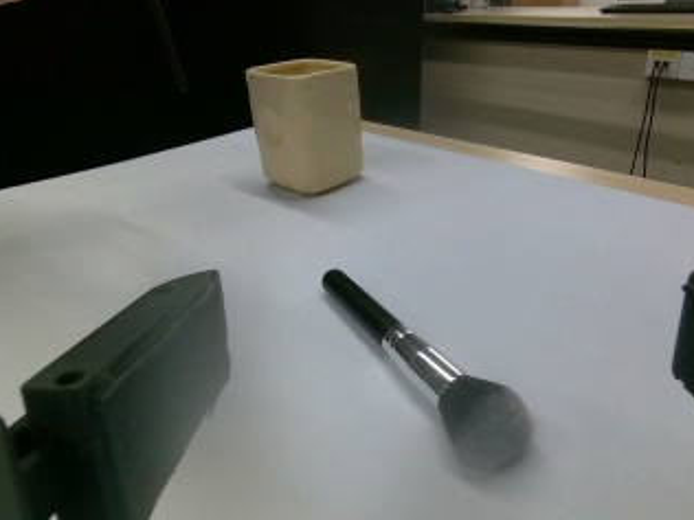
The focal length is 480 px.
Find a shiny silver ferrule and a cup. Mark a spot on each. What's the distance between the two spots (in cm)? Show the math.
Shiny silver ferrule: pixel (427, 367), depth ≈ 22.2 cm
Cup: pixel (304, 91), depth ≈ 39.7 cm
Difference across the image ≈ 21.2 cm
Depth difference = 39.7 - 22.2 = 17.5 cm
Straight-line distance = √(difference across the image² + depth difference²) = √(21.2² + 17.5²) = 27.5 cm
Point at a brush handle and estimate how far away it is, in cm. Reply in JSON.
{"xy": [378, 321], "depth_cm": 25.6}
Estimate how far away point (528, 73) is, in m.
1.507
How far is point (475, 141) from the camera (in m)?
1.723
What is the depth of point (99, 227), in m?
0.408
